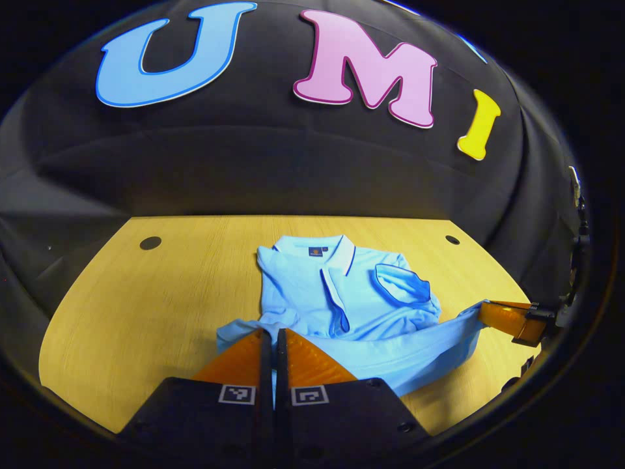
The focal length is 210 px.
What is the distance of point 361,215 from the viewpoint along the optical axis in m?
0.57

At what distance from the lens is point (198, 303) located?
0.870 feet

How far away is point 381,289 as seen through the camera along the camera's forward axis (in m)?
0.34

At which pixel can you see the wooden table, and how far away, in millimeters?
(134,326), 191 millimeters

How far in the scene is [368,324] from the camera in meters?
0.28

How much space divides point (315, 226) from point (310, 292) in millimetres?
236

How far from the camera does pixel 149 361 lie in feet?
0.51

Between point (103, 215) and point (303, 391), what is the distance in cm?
61.9

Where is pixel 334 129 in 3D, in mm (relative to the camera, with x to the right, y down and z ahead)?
(55, -239, 373)

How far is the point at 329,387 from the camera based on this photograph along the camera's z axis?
0.06 meters

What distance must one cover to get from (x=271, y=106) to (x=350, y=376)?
42.2cm

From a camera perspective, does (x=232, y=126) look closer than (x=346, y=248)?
Yes

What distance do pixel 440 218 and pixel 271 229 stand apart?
604 mm

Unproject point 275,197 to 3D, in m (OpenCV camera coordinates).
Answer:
(-0.086, -0.099, 0.475)

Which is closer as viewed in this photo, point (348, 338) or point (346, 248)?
point (348, 338)

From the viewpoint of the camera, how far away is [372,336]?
253 millimetres

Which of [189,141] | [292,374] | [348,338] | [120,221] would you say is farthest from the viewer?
[120,221]

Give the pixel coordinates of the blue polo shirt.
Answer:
(342, 293)

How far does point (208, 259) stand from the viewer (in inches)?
14.01
